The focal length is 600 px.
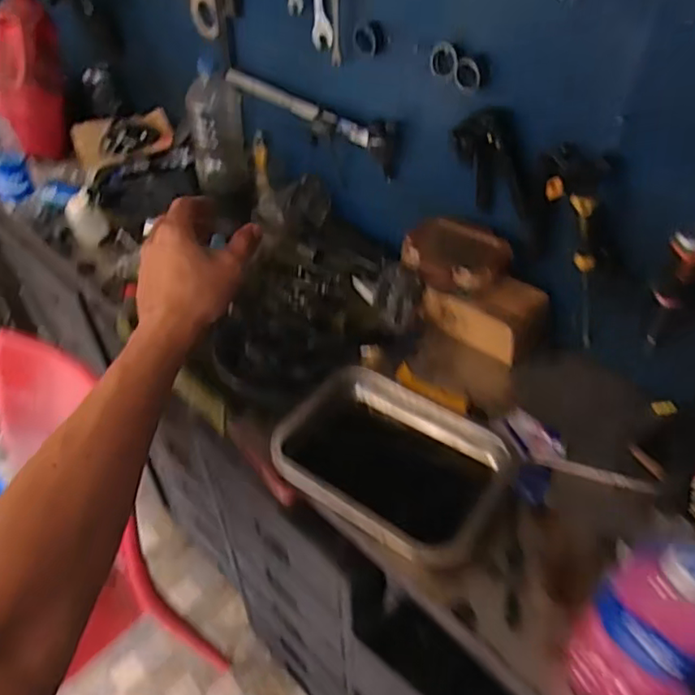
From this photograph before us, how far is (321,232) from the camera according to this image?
1.041m

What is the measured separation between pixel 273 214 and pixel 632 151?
23.84 inches

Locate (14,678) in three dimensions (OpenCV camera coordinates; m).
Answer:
(-0.159, 0.158, 0.288)

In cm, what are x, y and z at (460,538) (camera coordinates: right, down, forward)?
(12.0, 20.3, 64.1)

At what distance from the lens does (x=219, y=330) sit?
802 millimetres

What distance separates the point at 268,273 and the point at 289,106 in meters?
0.275

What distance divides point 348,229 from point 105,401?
2.294 feet

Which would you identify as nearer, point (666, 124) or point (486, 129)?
point (666, 124)

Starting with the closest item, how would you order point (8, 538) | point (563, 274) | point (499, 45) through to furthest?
point (8, 538)
point (499, 45)
point (563, 274)

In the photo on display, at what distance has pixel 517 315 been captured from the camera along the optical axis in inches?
31.85

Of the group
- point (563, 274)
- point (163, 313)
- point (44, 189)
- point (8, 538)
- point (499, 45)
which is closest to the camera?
point (8, 538)

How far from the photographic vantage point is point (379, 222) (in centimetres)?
99.7

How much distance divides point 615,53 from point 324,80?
0.464 m

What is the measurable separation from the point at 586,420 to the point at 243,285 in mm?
564

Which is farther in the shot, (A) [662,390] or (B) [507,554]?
(A) [662,390]

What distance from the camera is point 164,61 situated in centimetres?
123.8

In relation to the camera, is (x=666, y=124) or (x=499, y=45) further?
(x=499, y=45)

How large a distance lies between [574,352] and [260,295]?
486 millimetres

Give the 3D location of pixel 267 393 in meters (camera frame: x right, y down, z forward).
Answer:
(-0.106, 0.061, 0.802)

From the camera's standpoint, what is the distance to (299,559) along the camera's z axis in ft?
2.895

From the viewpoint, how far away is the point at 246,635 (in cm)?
145.2

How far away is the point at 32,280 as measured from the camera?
1.595 meters

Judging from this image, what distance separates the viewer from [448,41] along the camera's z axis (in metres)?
0.736
